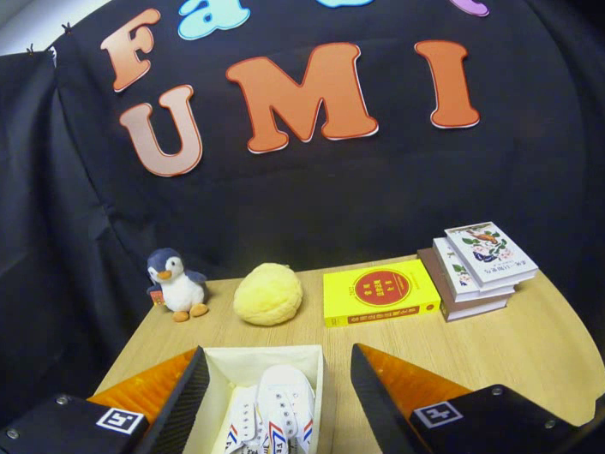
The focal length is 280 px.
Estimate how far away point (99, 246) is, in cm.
92.8
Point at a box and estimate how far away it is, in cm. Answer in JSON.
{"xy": [322, 423], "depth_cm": 26.0}
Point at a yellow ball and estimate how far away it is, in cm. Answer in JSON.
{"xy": [268, 293], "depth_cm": 60.0}
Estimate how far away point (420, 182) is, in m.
0.70
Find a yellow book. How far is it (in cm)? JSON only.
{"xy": [378, 295], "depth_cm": 57.7}
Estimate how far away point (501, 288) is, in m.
0.44
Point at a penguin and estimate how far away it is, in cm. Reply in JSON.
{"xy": [176, 284], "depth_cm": 70.0}
